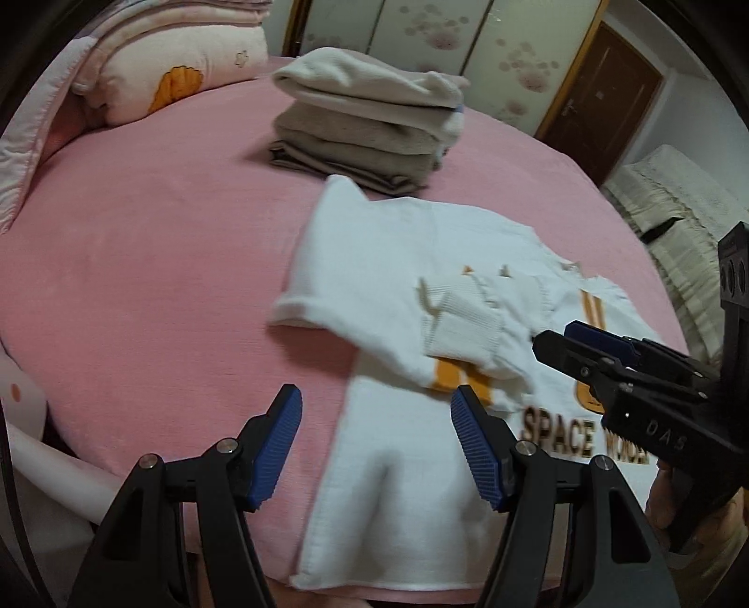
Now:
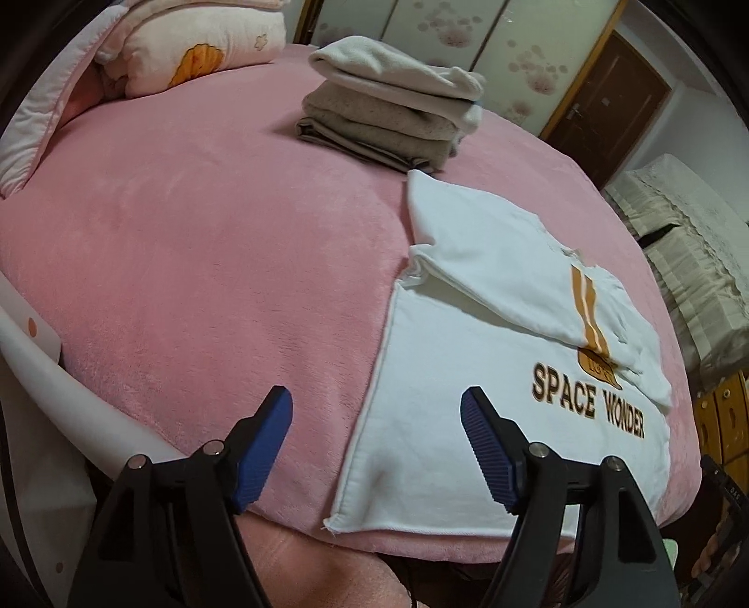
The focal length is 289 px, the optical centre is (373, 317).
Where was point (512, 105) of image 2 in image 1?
[505, 106]
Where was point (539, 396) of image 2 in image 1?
hidden
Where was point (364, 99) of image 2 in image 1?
[336, 116]
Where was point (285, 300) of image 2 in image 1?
[242, 360]
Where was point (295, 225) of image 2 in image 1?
[257, 269]
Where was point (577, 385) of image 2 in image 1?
[573, 423]
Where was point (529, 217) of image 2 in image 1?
[522, 230]
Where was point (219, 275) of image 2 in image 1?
[178, 333]
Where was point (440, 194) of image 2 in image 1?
[420, 215]
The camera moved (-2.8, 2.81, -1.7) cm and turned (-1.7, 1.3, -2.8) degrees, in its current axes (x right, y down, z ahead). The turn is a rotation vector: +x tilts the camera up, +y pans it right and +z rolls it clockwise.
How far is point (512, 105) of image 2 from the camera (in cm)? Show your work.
Same point in image 1: (505, 106)
Lens distortion: too large to triangulate
Depth ≈ 153.5 cm
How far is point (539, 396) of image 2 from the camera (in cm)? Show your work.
Same point in image 1: hidden, so can't triangulate
Depth ≈ 19.1 cm
